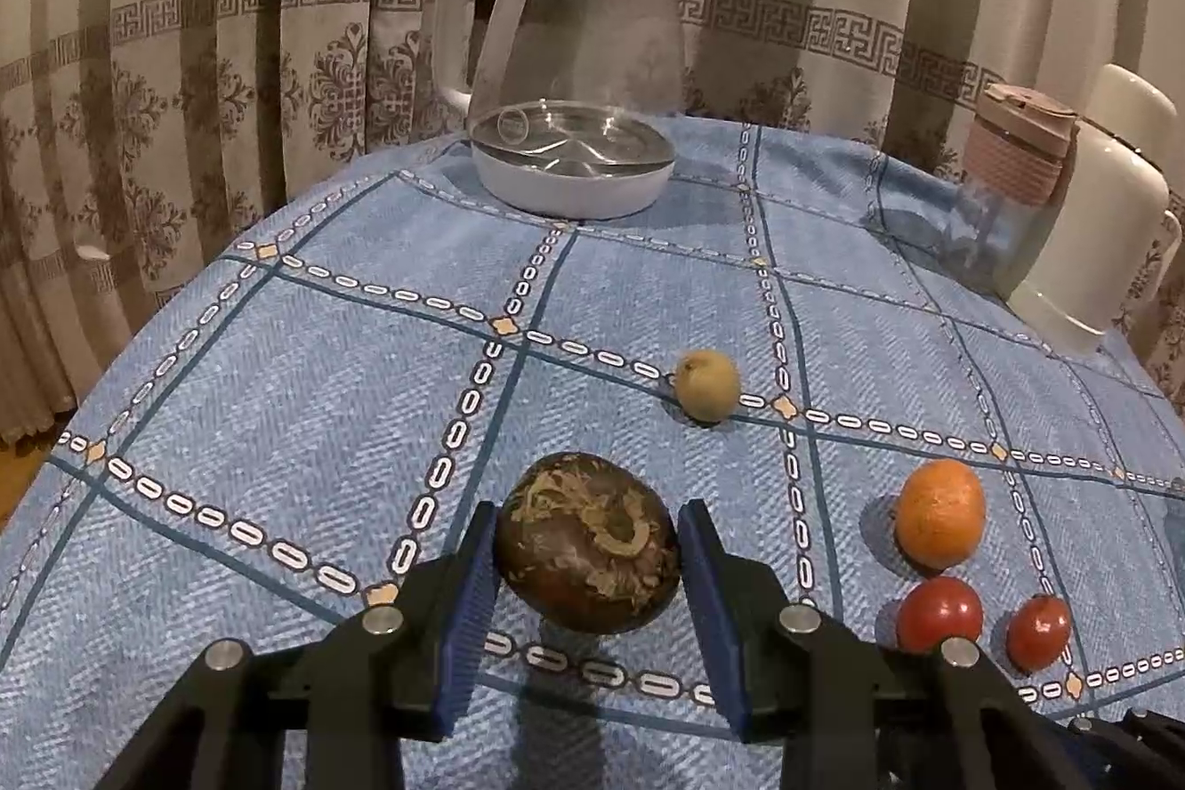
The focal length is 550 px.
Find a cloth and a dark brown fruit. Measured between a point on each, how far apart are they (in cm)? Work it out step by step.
Cloth: pixel (375, 360), depth ≈ 20.3 cm
Dark brown fruit: pixel (584, 544), depth ≈ 10.7 cm
Gap across the image ≈ 9.2 cm
Depth gap = 20.3 − 10.7 = 9.6 cm
Distance = √(gap across the image² + depth gap²) = √(9.2² + 9.6²) = 13.3 cm
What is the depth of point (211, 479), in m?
0.148
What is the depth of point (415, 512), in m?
0.162
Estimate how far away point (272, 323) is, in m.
0.203
